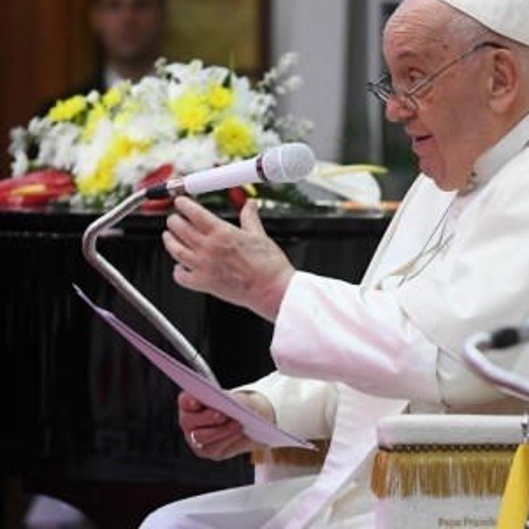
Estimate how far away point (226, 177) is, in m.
6.52
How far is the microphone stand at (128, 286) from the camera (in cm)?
716.0
